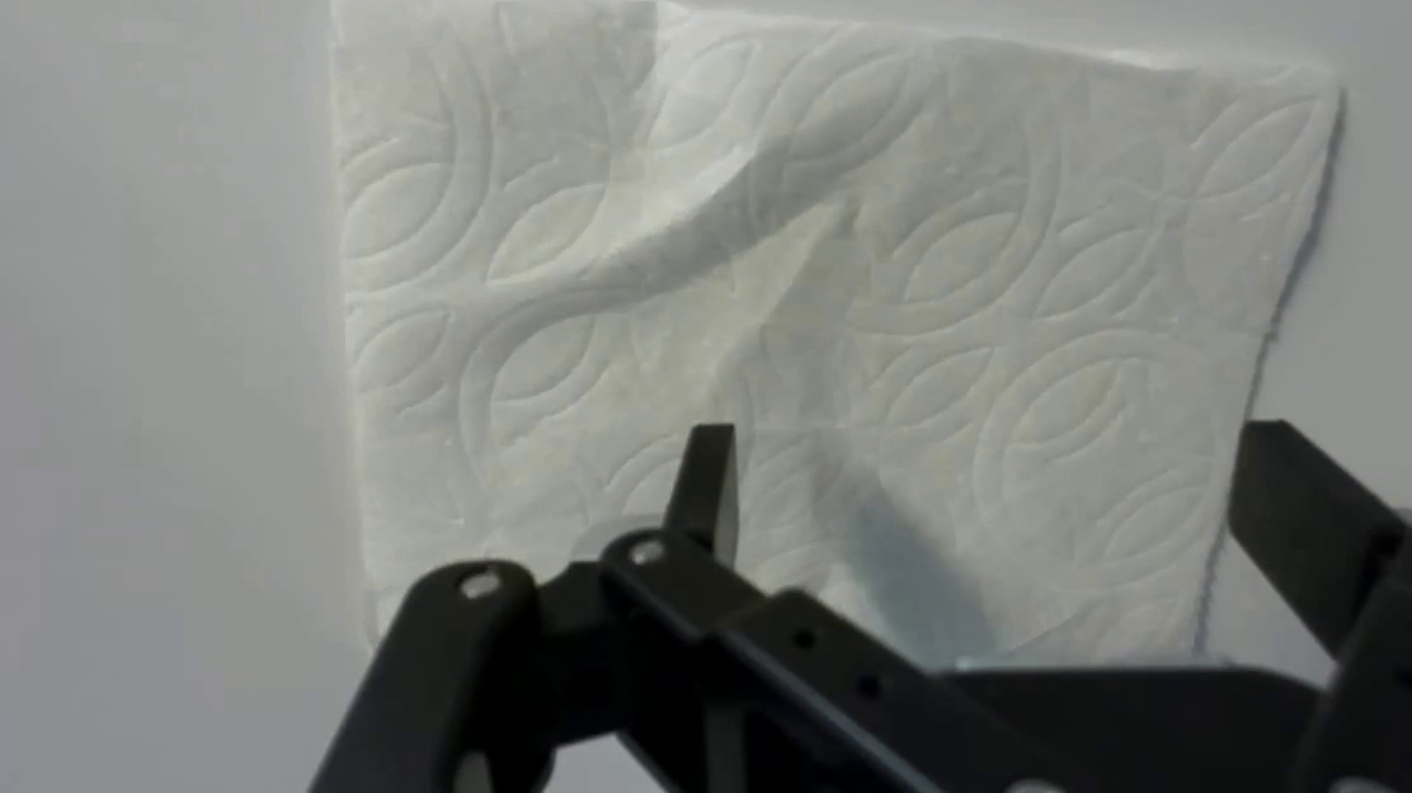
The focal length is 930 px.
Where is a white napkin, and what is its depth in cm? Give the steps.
Pixel: (899, 245)
Edges: (345, 291), (1251, 384)
Span in pixels = √((1251 − 345)² + (384 − 291)²) = 911 px
Actual span ≈ 17.9 cm
Distance from the camera = focal length × actual span ÷ span in pixels = 930 × 17.9 ÷ 911 = 18.3 cm
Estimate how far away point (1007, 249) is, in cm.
17.9
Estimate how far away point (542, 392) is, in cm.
18.3
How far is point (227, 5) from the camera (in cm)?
15.9
